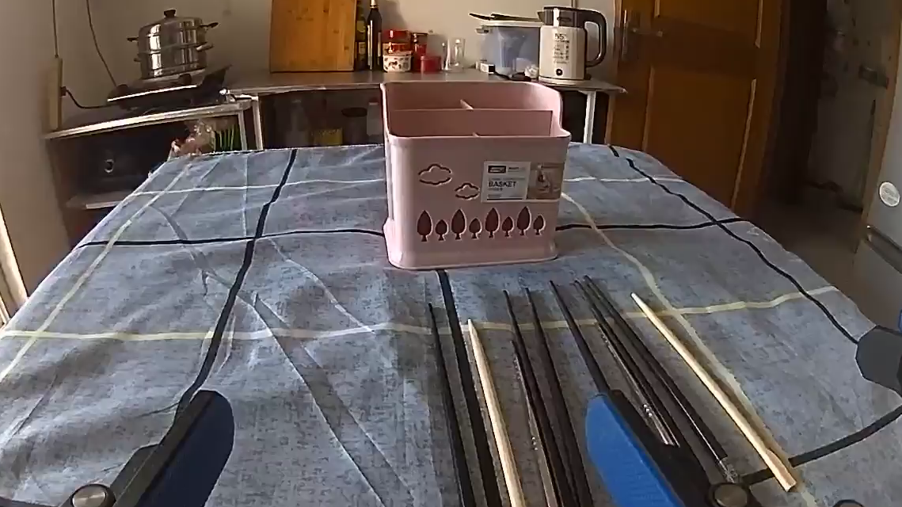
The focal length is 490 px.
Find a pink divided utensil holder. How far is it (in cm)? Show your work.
Pixel: (477, 154)
Endpoints: (386, 175), (562, 173)
Span in the image = sqrt((562 - 386)^2 + (175 - 173)^2) = 176 px
Physical span ≈ 14.2 cm
Distance from the camera = focal length * physical span / span in the image = 490 * 14.2 / 176 = 39.5 cm
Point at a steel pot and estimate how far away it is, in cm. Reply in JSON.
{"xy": [173, 43], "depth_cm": 129.1}
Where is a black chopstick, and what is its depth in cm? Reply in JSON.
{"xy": [565, 426], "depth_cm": 24.1}
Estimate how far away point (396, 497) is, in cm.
20.6
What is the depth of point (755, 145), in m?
1.561
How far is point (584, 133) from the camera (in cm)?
142.0
